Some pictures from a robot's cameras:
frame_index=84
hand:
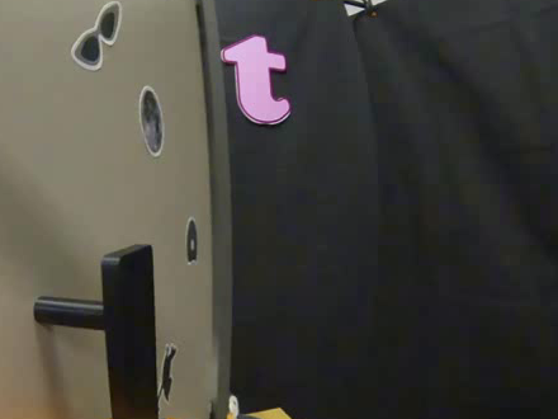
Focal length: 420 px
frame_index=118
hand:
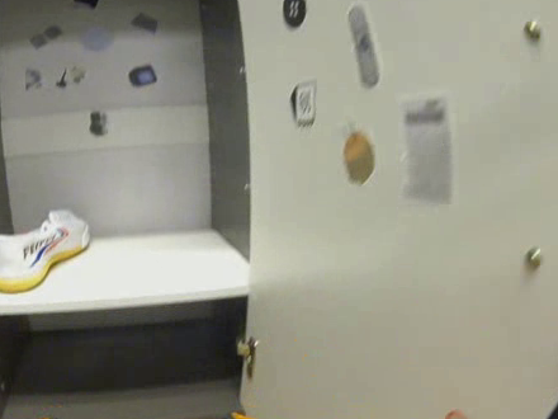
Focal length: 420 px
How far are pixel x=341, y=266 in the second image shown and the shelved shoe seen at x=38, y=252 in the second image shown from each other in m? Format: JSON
{"answer_m": 0.338}
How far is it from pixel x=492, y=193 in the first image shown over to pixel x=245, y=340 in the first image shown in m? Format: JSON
{"answer_m": 0.829}
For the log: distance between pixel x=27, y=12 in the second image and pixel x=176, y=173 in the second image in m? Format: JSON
{"answer_m": 0.413}
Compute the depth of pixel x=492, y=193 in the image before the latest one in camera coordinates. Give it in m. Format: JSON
{"answer_m": 1.044}
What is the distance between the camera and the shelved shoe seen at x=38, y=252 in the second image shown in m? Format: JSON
{"answer_m": 0.415}
